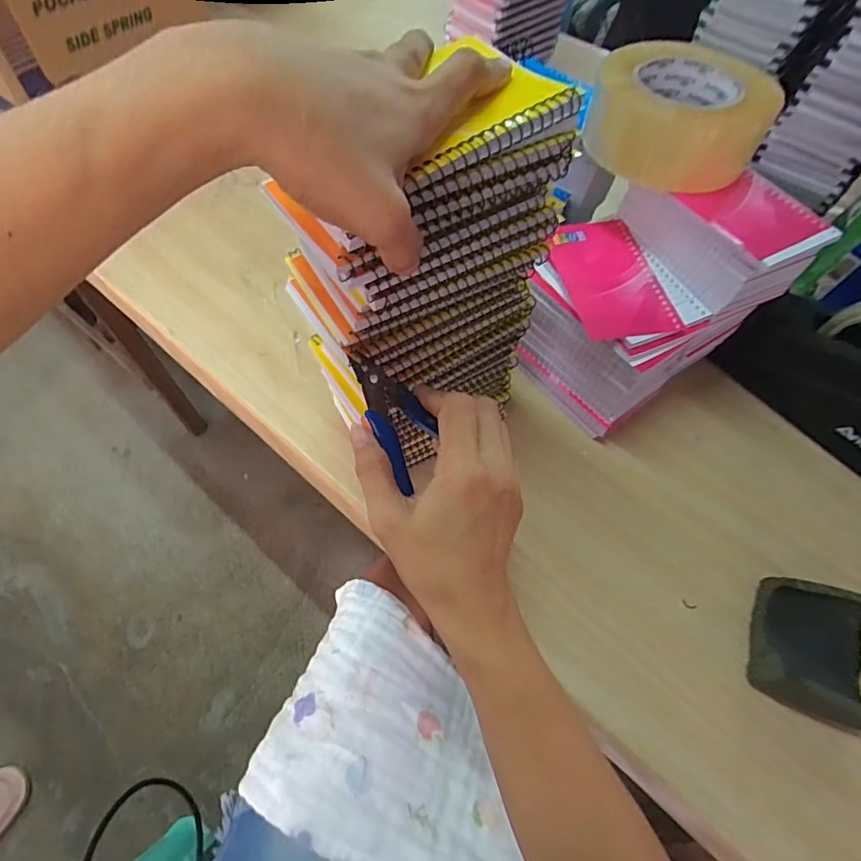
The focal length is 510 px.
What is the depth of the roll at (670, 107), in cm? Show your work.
Opposite edges: (587, 115), (779, 113)
True size: about 14.9 cm
Apparent size = sqrt((779 - 587)^2 + (115 - 113)^2) = 192 px
Depth = focal length * true size / apparent size = 510 * 14.9 / 192 = 39.6 cm
